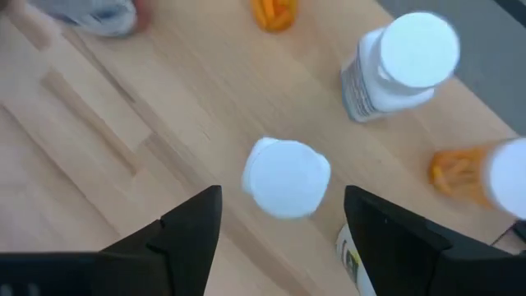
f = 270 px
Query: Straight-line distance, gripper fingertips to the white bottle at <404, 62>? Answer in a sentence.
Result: The separation between the fingertips and the white bottle at <404, 62> measures 3.8 inches.
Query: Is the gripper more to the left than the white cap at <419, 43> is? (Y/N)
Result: Y
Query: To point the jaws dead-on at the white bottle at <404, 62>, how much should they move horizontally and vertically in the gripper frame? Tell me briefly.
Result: The gripper should go 2.5 inches right and 2.0 inches up.
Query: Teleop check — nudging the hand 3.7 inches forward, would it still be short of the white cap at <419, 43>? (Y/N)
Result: N
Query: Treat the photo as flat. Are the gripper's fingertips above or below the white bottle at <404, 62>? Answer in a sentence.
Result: In the photo, the gripper's fingertips are below the white bottle at <404, 62>.
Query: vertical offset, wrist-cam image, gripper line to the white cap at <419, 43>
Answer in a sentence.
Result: In the tool frame, the up-or-down offset from the tool line to the white cap at <419, 43> is 2.3 inches up.
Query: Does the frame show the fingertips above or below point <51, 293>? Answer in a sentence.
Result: In the frame, the fingertips are above point <51, 293>.
